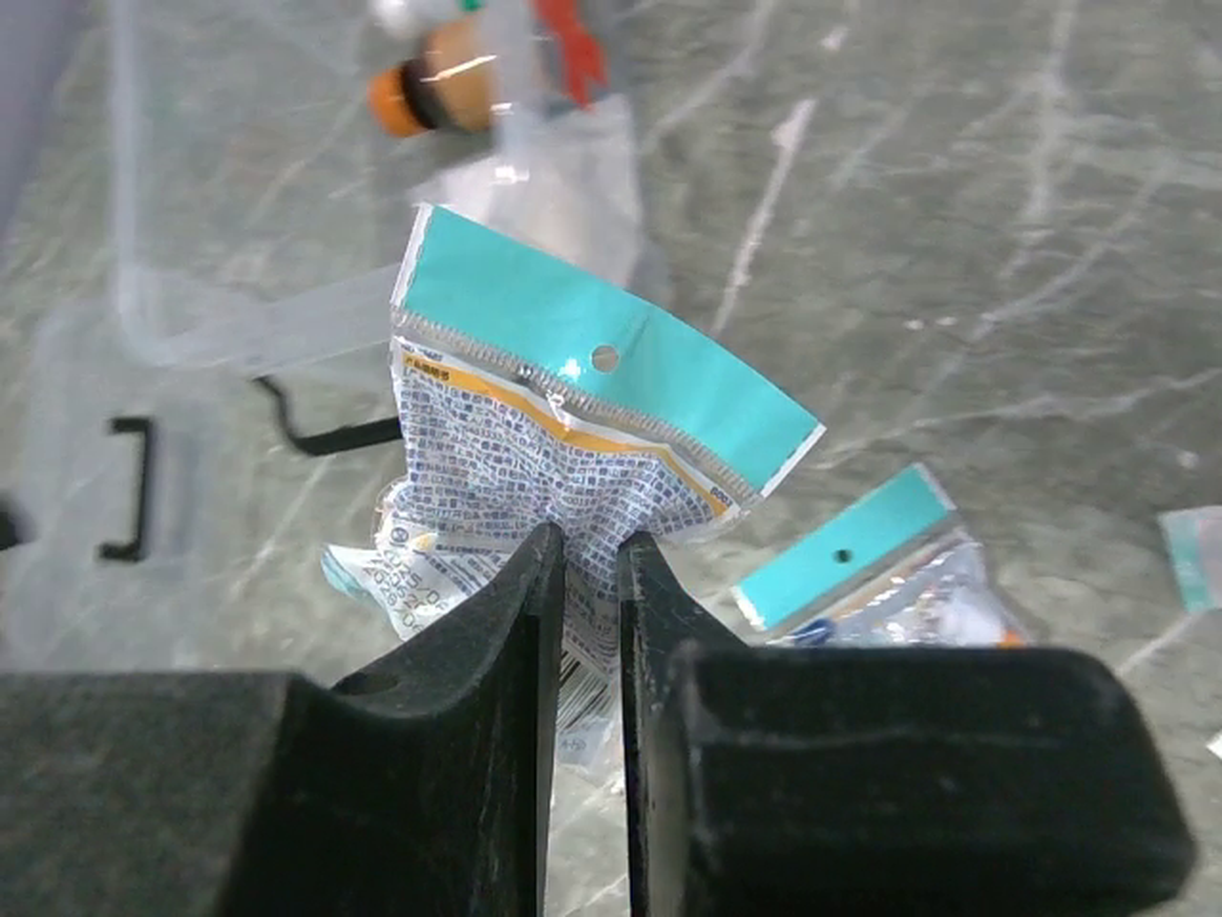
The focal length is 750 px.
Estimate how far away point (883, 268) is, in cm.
27.3
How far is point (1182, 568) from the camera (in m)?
0.23
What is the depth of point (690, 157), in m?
0.31
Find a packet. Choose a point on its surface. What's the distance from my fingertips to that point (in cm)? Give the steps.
Where the fingertips would meet: pixel (609, 538), depth ≈ 14.9 cm
Packet: pixel (562, 402), depth ≈ 14.2 cm
Ahead = object depth - fingertip depth = 14.2 - 14.9 = -0.7 cm
Right of the fingertips ≈ -0.9 cm
Down from the fingertips ≈ -2.6 cm
Straight-line distance = sqrt(ahead^2 + right^2 + down^2) = sqrt((-0.7)^2 + (-0.9)^2 + (-2.6)^2) = 2.8 cm
